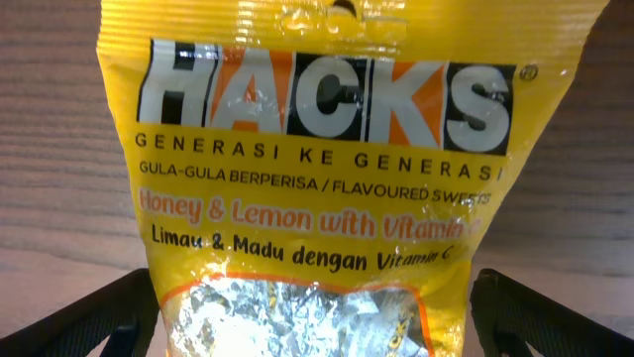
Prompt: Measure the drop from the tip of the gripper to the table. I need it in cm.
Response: The drop is 2.1 cm.

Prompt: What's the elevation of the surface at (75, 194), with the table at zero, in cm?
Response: It's 0.0 cm up.

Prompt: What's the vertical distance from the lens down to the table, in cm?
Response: The camera is at 9.8 cm.

